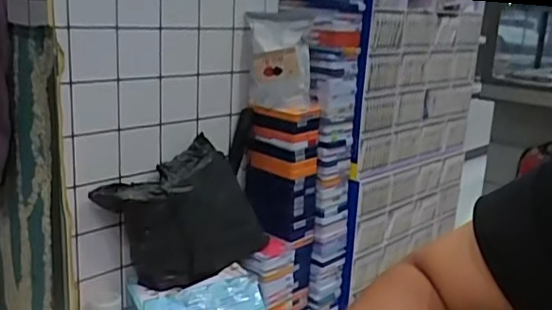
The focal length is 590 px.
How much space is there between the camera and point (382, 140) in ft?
5.238

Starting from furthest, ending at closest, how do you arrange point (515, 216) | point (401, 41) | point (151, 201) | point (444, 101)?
point (444, 101), point (401, 41), point (151, 201), point (515, 216)

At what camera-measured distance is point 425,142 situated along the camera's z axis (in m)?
1.810

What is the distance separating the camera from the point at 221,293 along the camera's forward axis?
48.46 inches

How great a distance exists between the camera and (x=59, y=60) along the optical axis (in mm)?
1177

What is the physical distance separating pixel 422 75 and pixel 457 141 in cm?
33.3

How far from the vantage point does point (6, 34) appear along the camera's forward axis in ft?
4.142

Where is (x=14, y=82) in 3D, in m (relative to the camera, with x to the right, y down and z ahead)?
(-0.542, -0.150, 1.228)

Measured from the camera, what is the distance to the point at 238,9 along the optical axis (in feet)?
4.692

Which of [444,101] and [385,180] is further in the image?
[444,101]

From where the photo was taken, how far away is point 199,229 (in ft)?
4.404

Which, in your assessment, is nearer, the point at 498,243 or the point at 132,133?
the point at 498,243

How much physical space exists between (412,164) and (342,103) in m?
0.425

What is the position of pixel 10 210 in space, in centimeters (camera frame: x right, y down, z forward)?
(-60.3, 12.6, 134.4)

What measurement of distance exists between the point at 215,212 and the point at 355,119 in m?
0.434

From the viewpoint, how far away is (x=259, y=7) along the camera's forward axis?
4.719 feet

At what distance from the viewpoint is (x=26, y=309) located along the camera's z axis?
1349mm

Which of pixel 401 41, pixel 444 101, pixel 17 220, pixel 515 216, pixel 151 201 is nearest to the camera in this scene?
pixel 515 216

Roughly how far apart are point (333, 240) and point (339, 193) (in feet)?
0.418

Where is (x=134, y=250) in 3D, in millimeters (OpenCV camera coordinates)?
(-301, 205, 1259)

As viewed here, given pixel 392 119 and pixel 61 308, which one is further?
pixel 392 119

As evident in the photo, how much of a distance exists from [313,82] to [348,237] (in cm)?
45.5

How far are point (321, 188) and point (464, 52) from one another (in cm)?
73.6
